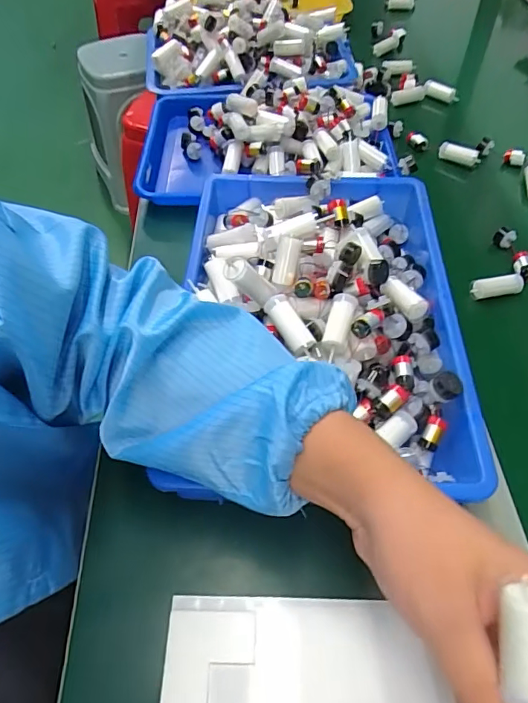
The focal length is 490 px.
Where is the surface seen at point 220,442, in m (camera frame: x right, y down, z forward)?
(-0.026, 0.055, 0.298)

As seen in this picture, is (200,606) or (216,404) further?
(200,606)

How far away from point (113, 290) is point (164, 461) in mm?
117

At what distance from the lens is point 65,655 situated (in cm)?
34.4

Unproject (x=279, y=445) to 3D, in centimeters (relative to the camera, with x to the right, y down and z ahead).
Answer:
(0.9, 5.2, 27.4)

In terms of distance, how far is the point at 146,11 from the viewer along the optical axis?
219.6 centimetres

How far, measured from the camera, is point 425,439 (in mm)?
379

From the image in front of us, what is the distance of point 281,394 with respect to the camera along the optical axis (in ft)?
0.912

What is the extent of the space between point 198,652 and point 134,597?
0.062 metres

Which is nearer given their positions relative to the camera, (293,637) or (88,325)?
(88,325)

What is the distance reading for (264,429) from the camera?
28.4 cm

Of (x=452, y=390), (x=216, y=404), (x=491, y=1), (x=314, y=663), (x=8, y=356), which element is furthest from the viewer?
(x=491, y=1)

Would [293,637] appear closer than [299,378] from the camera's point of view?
No

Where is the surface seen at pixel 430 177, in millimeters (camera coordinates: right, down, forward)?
(251, -262, 733)

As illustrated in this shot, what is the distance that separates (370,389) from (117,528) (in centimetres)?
22.6

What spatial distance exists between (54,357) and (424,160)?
62.8 cm

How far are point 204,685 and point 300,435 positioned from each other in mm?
184

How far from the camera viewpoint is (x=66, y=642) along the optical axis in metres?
0.346

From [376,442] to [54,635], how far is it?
9.83 inches

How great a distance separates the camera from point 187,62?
0.768 metres

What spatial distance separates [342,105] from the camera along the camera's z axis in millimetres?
648

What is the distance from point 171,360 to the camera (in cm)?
31.3

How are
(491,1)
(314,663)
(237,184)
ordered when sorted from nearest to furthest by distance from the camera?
(314,663)
(237,184)
(491,1)
